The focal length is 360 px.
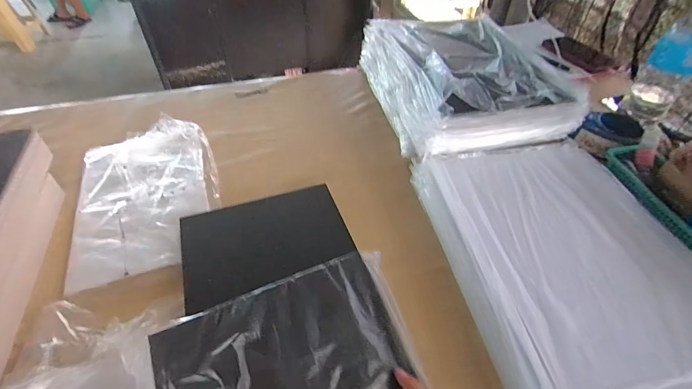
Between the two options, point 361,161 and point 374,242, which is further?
point 361,161

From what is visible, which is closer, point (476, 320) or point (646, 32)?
point (476, 320)

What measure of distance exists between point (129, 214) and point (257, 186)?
0.764 feet

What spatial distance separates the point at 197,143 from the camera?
0.762 metres

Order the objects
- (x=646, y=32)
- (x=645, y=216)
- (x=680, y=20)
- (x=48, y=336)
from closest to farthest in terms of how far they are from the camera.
(x=48, y=336), (x=645, y=216), (x=680, y=20), (x=646, y=32)

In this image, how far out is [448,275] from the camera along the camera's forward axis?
1.792 ft

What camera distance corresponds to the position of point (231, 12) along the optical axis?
2493 millimetres

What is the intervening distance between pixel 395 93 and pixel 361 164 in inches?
6.56

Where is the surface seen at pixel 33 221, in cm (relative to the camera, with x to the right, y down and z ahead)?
(-51.9, 4.4, 57.3)

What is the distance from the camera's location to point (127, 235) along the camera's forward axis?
0.594 meters

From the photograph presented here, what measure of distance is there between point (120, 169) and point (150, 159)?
60 millimetres

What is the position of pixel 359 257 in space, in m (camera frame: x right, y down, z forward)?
(0.017, 0.079, 0.456)

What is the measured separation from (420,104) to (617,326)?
42.9 cm

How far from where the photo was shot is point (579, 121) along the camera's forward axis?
2.267 feet

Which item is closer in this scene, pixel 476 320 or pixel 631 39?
pixel 476 320

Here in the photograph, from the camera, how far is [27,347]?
469 mm

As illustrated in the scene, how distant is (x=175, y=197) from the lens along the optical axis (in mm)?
650

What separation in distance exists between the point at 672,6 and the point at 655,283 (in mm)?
591

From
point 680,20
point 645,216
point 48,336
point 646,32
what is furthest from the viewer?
point 646,32

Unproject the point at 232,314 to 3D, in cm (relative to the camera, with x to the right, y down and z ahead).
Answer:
(-13.0, 13.6, 40.9)

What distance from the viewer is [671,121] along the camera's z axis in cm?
81.2

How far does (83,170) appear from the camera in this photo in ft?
2.345

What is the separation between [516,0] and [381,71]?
570mm
